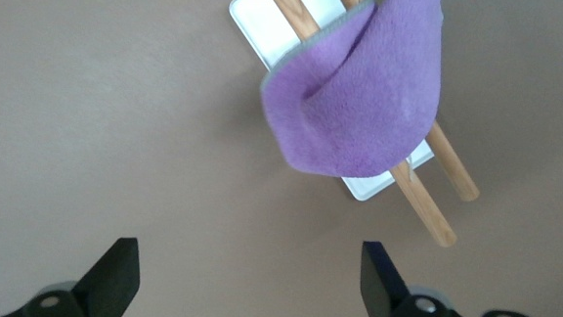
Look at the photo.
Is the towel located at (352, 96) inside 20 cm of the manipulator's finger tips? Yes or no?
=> yes
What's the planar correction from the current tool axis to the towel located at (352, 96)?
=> right: 5.8 cm and up: 7.0 cm
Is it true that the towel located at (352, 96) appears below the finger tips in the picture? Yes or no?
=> no
